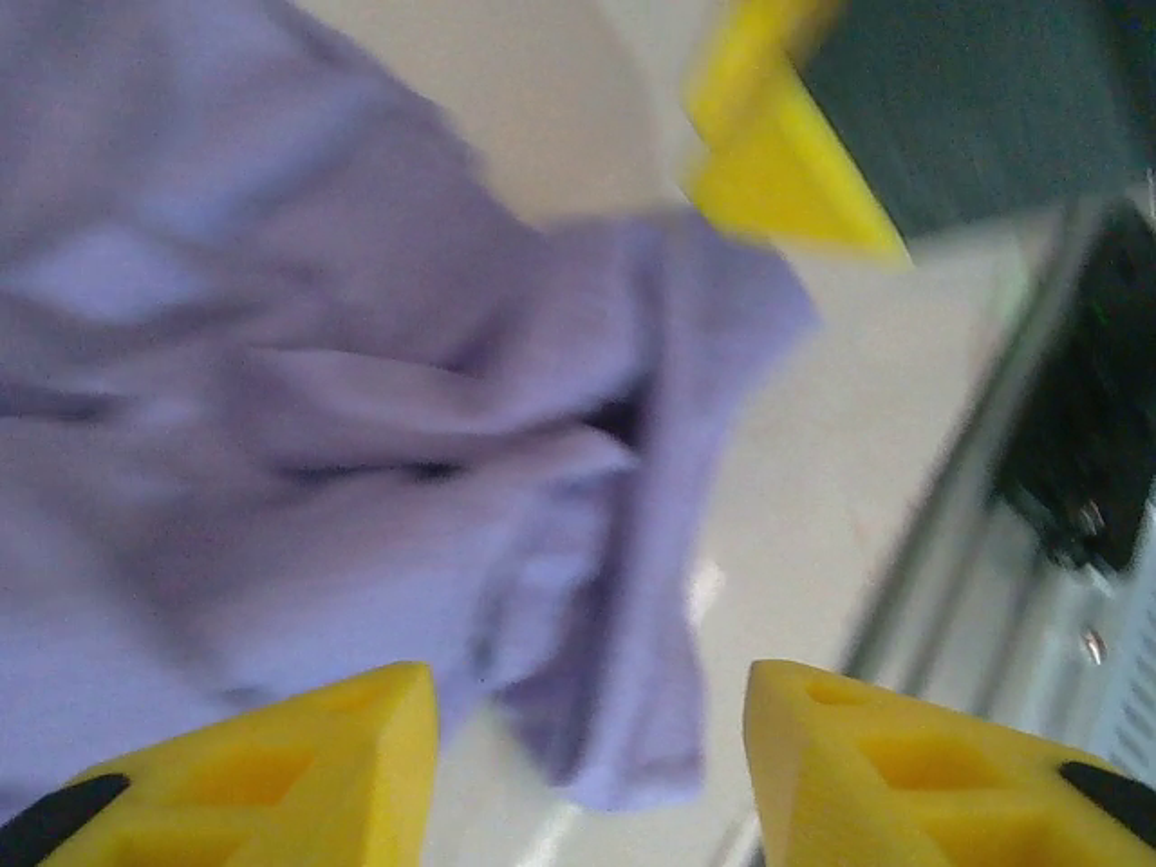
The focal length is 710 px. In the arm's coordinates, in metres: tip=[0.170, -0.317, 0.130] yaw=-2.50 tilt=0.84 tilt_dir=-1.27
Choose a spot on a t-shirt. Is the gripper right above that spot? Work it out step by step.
T-shirt: pixel (363, 360)
Spot straight below the gripper: (465, 689)
Error right in the picture ≈ -0.032 m
Error up in the picture ≈ 0.066 m
Picture right, in the arm's axes = (cos(yaw), sin(yaw)) = (cos(-2.50), sin(-2.50)) = (-0.801, -0.598)
Picture up, in the arm's axes = (-sin(yaw), cos(yaw)) = (0.598, -0.801)
Move = error right * picture right + error up * picture up = -0.032 * (-0.801, -0.598) + 0.066 * (0.598, -0.801) = (0.065, -0.034) m
Target = tip + move = (0.170, -0.317) + (0.065, -0.034) = (0.235, -0.351) m
Distance to move = sqrt(0.065^2 + (-0.034)^2) = 0.073 m
Lined up (within 0.02 m)? 0.073 >= 0.02, so no
